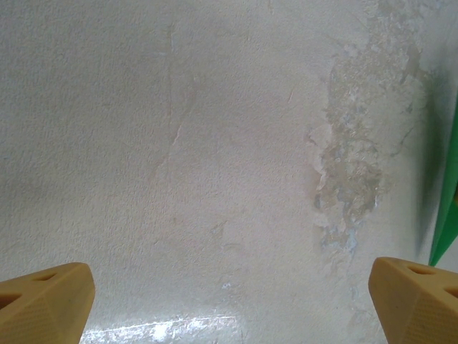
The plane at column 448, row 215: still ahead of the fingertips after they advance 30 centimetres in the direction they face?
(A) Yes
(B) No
(B) No
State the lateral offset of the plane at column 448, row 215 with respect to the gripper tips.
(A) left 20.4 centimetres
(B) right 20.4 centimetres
(B) right 20.4 centimetres
